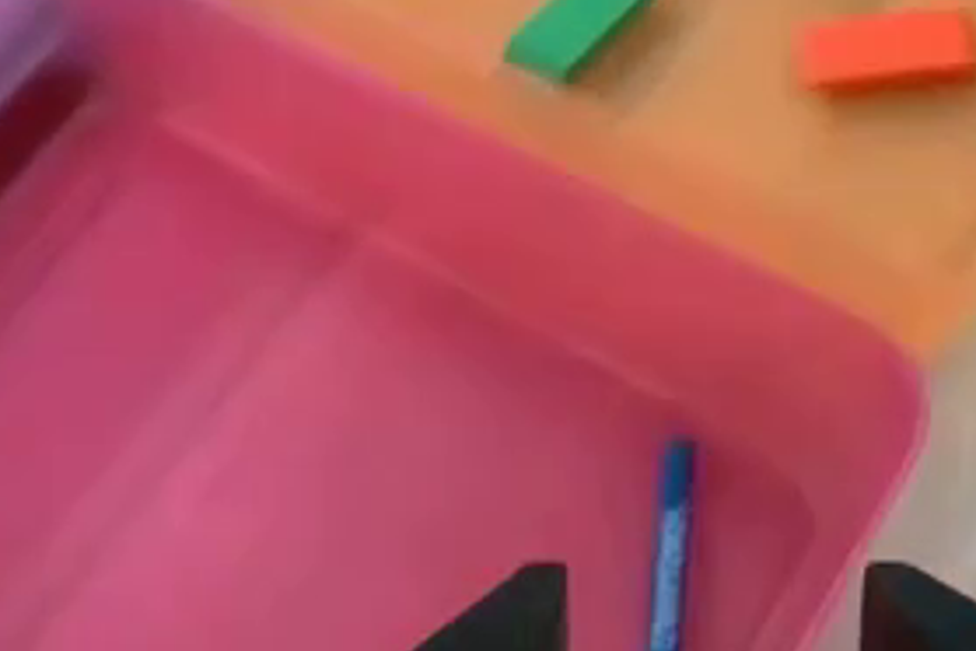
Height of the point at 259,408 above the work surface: 0.0 cm
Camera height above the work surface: 25.8 cm
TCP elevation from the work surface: 14.9 cm
